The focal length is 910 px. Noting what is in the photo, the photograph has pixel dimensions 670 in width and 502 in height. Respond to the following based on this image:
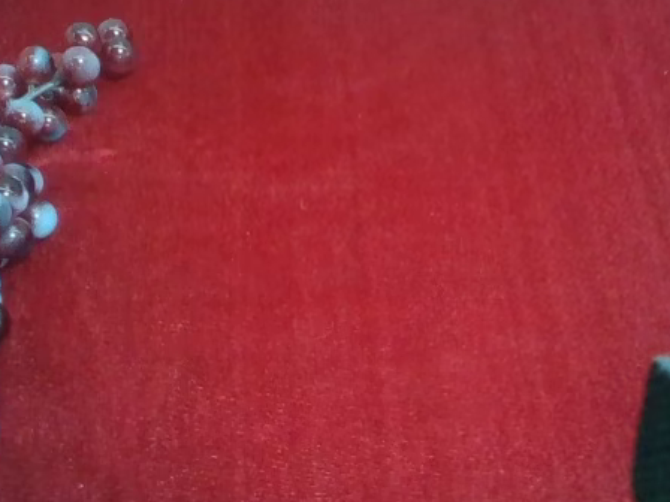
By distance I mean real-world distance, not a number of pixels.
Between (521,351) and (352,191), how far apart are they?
112mm

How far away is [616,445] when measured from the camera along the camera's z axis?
369 millimetres

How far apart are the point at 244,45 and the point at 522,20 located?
15.1 centimetres

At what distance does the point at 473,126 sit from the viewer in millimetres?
461

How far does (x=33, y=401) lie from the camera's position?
38.9 centimetres

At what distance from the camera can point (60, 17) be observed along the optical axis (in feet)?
1.691

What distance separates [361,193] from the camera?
442 mm

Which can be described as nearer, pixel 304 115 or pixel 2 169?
pixel 2 169

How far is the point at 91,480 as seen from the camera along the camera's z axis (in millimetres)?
370

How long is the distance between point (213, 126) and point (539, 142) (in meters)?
0.164

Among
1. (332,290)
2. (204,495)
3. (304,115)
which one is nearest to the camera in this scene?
(204,495)

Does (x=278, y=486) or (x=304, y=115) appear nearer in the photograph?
(x=278, y=486)

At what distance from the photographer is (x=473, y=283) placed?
412mm

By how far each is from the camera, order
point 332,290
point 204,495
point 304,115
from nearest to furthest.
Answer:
point 204,495
point 332,290
point 304,115

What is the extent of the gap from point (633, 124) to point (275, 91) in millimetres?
181

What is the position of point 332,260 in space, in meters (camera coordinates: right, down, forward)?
(-0.001, 0.004, 0.421)

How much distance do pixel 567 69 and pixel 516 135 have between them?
0.053m

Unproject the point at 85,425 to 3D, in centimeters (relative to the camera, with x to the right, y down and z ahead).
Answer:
(-10.4, 7.2, 38.3)

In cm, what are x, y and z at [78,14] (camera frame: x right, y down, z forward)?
(-14.4, -13.3, 51.6)

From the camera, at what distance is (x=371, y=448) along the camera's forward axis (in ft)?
1.220

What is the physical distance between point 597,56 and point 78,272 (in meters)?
0.285

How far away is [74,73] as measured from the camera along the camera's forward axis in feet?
1.516

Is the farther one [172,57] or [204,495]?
[172,57]
